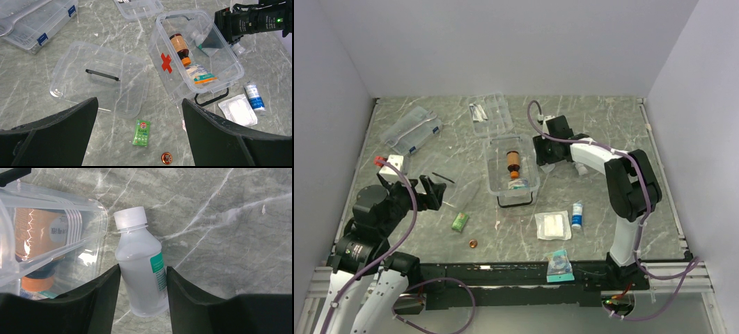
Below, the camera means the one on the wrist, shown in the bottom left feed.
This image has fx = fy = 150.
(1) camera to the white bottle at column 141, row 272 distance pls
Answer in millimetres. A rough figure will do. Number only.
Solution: 129
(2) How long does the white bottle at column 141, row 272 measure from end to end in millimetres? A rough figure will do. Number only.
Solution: 99
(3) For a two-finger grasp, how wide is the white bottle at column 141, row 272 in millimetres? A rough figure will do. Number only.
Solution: 40
